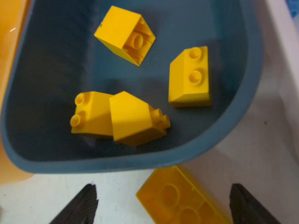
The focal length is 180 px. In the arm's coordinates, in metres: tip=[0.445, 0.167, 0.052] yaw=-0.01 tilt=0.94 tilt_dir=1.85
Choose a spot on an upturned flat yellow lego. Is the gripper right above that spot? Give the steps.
Upturned flat yellow lego: pixel (185, 211)
Where the gripper would land: (168, 191)
Offset right in the picture ≈ 0.010 m
Offset up in the picture ≈ -0.010 m
Picture right, in the arm's axes = (cos(yaw), sin(yaw)) = (cos(-0.01), sin(-0.01)) = (1.000, -0.010)
Picture up, in the arm's axes = (-sin(yaw), cos(yaw)) = (0.010, 1.000)
Move = offset right × picture right + offset up × picture up = 0.010 × (1.000, -0.010) + (-0.010) × (0.010, 1.000) = (0.010, -0.010) m
New position = tip + move = (0.445, 0.167) + (0.010, -0.010) = (0.455, 0.157) m
Distance to move = √(0.010² + (-0.010)²) = 0.014 m
Lined up (within 0.02 m)? 0.014 < 0.02, so yes
